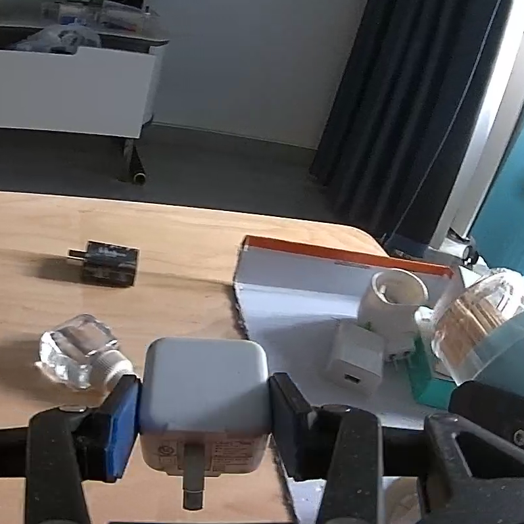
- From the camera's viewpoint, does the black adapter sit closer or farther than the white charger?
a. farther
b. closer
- a
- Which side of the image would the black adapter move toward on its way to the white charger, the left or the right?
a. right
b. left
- a
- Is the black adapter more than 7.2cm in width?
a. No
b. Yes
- a
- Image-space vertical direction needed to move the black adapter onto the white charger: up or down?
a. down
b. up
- a
